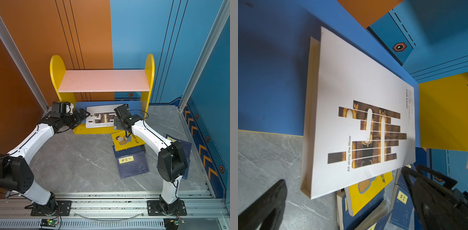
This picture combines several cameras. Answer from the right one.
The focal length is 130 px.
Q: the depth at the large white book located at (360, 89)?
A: 0.188 metres
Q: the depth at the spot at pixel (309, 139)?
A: 0.142 metres
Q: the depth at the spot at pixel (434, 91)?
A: 0.409 metres
